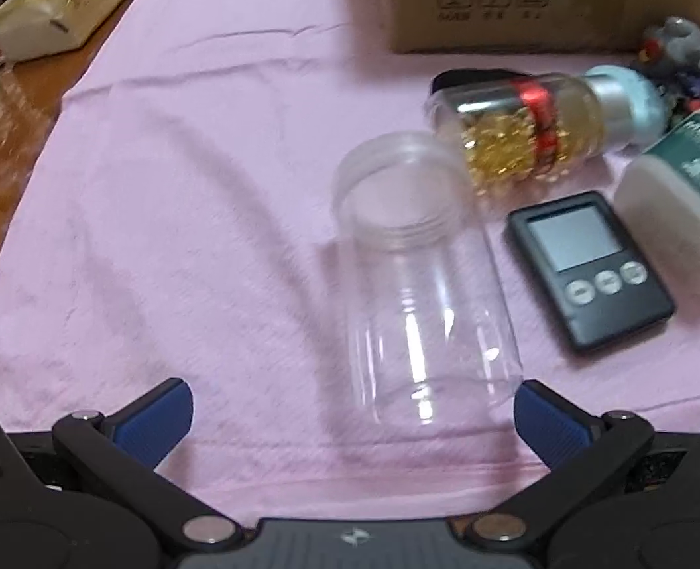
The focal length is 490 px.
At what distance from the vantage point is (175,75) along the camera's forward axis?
0.281m

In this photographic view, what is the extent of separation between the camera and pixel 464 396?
162 mm

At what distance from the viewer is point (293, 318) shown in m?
0.184

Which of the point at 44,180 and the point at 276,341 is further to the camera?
the point at 44,180

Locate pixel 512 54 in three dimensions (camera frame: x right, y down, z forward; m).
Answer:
(0.100, -0.142, 0.271)

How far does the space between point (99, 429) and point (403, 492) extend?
9.5 cm

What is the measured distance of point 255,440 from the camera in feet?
0.523

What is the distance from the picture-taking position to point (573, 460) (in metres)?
0.077

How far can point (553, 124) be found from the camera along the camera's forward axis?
0.182 metres

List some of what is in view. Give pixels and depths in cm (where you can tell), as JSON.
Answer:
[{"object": "pink cloth", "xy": [201, 164], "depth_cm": 23.4}, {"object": "empty clear plastic jar", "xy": [423, 279]}, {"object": "black digital timer", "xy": [588, 268], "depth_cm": 17.8}, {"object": "capsule bottle", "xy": [525, 128], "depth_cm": 18.3}]

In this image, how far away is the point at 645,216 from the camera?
0.178 meters

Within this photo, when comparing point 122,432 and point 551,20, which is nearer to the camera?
point 122,432

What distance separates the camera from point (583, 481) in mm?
70

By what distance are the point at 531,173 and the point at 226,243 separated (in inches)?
5.26

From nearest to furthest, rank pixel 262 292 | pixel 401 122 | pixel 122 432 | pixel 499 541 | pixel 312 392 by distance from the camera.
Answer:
pixel 499 541, pixel 122 432, pixel 312 392, pixel 262 292, pixel 401 122

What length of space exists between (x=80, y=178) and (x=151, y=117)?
55 millimetres

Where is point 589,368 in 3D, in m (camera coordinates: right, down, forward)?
(0.087, 0.031, 0.164)

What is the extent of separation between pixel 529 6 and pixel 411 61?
8.0cm
